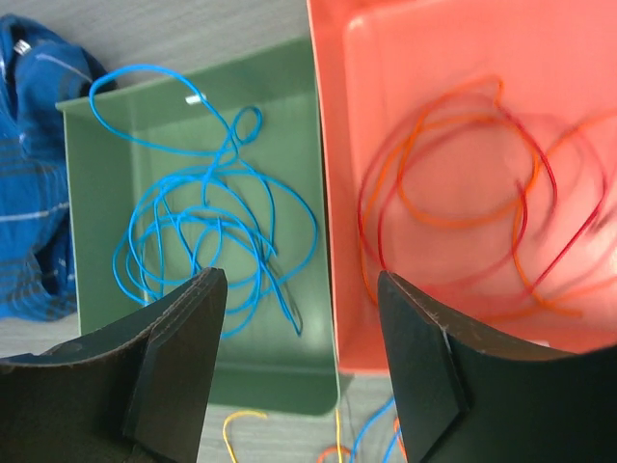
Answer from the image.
- Give the depth of point x=145, y=72 relative to the camera. Measure in inches. No need to be exact. Number only.
= 12
- Who's farther from the camera here, point x=289, y=331 or point x=570, y=278?
= point x=289, y=331
- What's the range from the camera to point x=380, y=80? Measure in inches. No need to be exact. Number only.
= 9
- Depth to point x=540, y=172, please. Measure in inches. No need to be exact. Number only.
= 8
